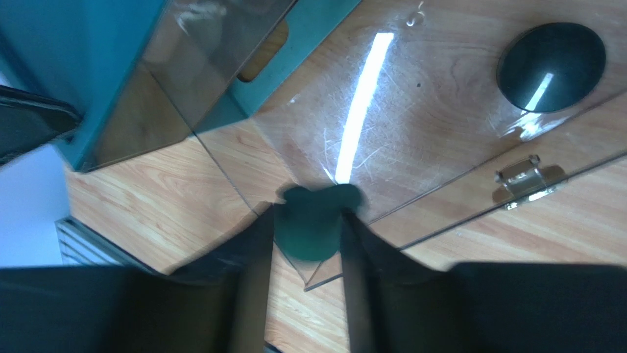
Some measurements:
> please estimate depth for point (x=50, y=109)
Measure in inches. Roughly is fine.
5
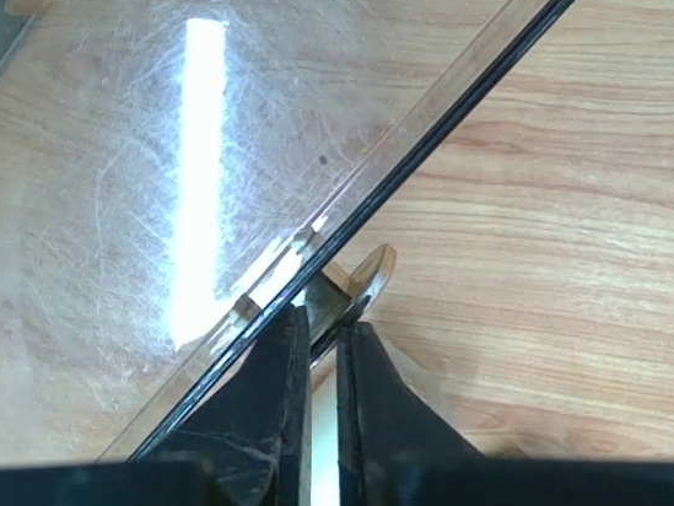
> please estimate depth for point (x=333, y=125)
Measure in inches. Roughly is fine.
11
